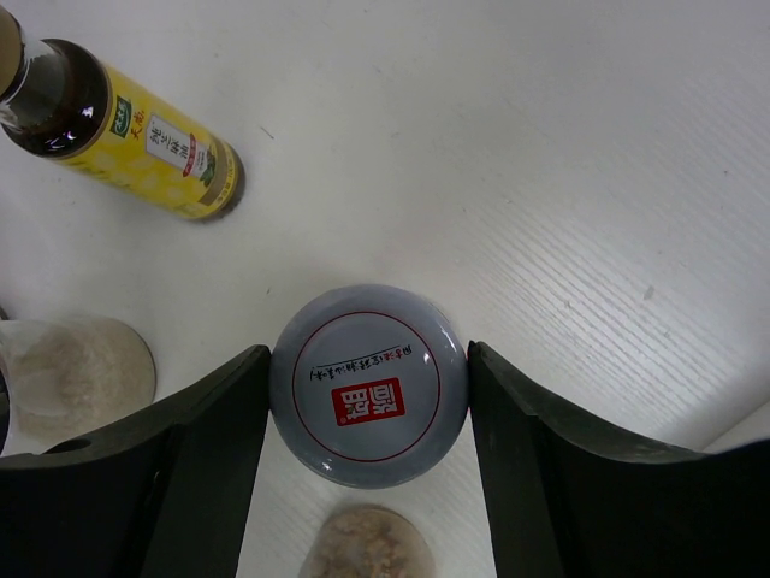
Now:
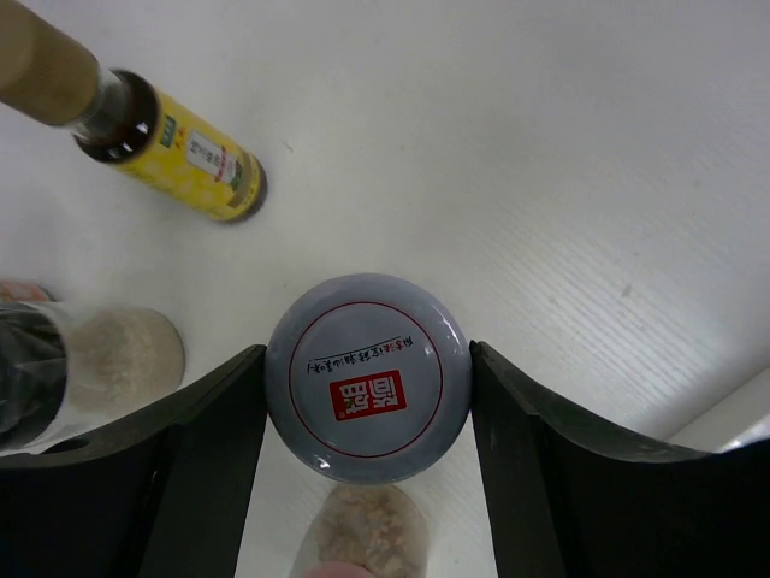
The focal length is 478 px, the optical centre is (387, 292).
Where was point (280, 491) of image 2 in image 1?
[269, 521]
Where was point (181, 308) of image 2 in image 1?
[150, 319]
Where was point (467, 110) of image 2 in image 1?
[470, 91]
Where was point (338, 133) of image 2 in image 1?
[325, 118]
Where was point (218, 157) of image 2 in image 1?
[186, 147]
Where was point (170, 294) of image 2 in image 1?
[137, 303]
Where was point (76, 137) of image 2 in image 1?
[4, 126]
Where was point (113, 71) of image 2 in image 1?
[46, 41]
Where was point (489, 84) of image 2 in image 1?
[493, 62]
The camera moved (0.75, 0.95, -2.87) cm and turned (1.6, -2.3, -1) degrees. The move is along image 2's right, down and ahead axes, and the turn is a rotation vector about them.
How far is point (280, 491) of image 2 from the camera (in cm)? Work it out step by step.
Match in image 1: (269, 521)
Lens distortion: small
With the camera's turn undone = (269, 521) rotated by (-1.6, 2.3, 1) degrees = (284, 533)
Disparity in y = 533 - 491 = 42 px
Pixels from centre = 533 - 292 = 241 px
Depth = (focal length · move down - pixels from centre · move ahead) / disparity = (478 · 0.95 - 241 · (-2.87)) / 42 = (454.1 - (-691.67)) / 42 = 1145.77 / 42 = 27.3 cm
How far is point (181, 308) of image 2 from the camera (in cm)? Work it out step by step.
Match in image 1: (150, 319)
Lens distortion: small
With the camera's turn undone = (150, 319) rotated by (-1.6, 2.3, 1) degrees = (173, 328)
Disparity in y = 328 - 308 = 20 px
Pixels from centre = 328 - 292 = 36 px
Depth = (focal length · move down - pixels from centre · move ahead) / disparity = (478 · 0.95 - 36 · (-2.87)) / 20 = (454.1 - (-103.32)) / 20 = 557.42 / 20 = 27.9 cm
